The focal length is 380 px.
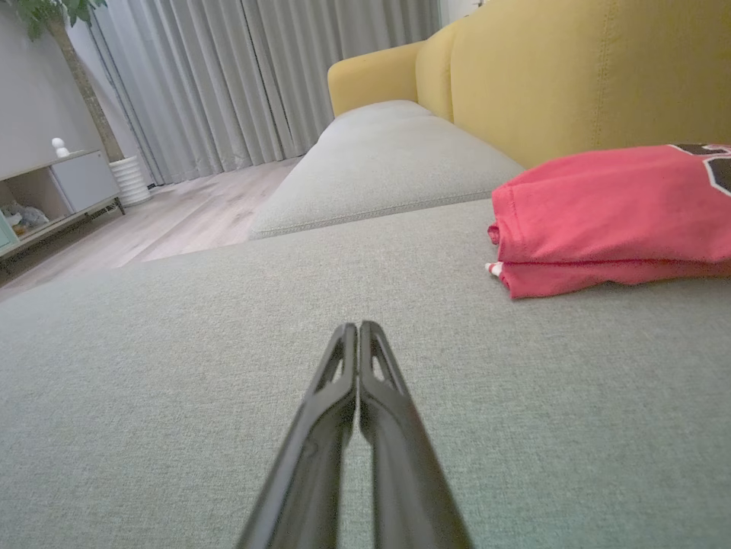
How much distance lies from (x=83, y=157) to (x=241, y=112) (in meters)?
1.408

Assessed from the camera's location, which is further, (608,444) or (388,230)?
(388,230)

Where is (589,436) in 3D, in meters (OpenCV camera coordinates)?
(0.104, 0.075, 0.170)

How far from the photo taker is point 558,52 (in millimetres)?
602

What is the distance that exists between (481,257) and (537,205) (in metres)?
0.057

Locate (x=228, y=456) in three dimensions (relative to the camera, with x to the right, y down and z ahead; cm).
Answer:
(-7.4, 9.9, 19.5)

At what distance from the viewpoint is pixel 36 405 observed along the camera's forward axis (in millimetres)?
256

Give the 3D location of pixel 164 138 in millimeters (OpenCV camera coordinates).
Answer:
(-1869, -1259, 3513)

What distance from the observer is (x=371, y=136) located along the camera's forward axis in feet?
3.801

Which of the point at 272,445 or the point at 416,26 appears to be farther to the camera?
the point at 416,26

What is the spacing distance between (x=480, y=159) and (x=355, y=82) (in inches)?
84.29

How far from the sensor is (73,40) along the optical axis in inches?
115.13

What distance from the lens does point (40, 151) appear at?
2463mm

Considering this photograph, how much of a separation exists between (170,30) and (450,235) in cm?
380.7

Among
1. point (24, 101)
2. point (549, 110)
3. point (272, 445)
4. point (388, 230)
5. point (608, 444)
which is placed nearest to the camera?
point (608, 444)

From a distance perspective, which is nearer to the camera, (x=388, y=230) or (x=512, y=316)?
(x=512, y=316)

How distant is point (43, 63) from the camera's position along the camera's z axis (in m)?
2.586

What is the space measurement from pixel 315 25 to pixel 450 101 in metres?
2.202

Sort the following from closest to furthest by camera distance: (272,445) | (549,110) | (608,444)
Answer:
(608,444) → (272,445) → (549,110)

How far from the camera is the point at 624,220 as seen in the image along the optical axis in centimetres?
24.9

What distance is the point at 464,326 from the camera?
0.243 m

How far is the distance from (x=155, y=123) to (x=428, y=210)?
12.559 ft

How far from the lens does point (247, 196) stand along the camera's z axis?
98.80 inches
